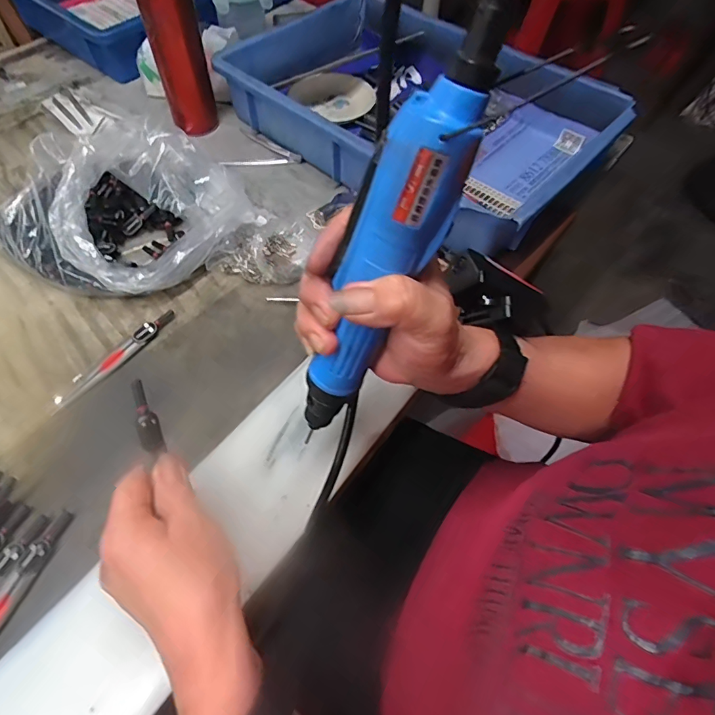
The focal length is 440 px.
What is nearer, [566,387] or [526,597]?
[526,597]

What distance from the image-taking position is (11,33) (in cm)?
81.7

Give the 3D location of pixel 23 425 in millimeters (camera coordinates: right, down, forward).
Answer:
(-278, 55, 353)

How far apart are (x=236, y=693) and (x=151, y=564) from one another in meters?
0.068

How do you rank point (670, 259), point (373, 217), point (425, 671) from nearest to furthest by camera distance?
point (373, 217) < point (425, 671) < point (670, 259)

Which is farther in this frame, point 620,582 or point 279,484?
point 279,484

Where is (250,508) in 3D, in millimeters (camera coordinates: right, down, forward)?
(-80, 111, 330)

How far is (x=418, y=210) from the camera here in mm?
179

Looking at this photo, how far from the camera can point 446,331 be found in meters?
0.212

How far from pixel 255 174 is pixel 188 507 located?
42.9 centimetres

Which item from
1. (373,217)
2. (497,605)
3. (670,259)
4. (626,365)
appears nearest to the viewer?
(373,217)

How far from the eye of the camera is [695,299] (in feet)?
4.514

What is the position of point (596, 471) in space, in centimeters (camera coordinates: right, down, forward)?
(13.0, 6.1, 25.4)

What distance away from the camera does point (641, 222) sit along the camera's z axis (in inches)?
53.49

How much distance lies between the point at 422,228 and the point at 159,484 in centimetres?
20.1

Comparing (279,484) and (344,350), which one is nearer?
(344,350)

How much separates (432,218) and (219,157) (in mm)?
465

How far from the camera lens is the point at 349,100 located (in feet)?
2.049

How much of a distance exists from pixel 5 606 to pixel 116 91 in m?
0.648

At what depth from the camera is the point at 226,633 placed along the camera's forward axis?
0.680 feet

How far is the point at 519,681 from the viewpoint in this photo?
0.708ft

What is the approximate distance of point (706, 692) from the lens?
0.540ft

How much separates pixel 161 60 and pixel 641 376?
0.584m
